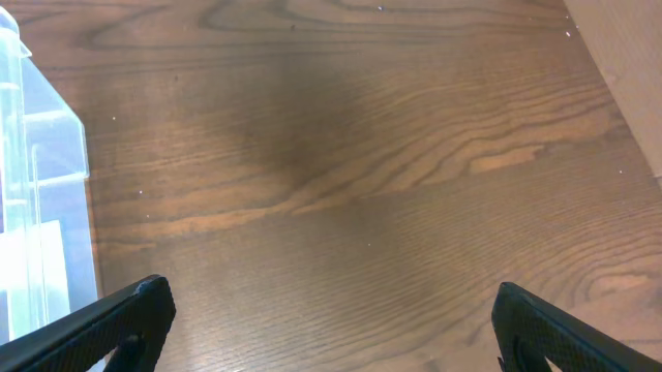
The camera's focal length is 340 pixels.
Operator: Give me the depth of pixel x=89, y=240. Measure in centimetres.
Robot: 31.5
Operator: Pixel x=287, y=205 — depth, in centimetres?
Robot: 36.0
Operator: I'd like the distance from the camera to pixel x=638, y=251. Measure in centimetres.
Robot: 41.9
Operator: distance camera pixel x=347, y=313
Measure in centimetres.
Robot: 33.9
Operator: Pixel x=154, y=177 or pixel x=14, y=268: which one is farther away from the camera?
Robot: pixel x=154, y=177
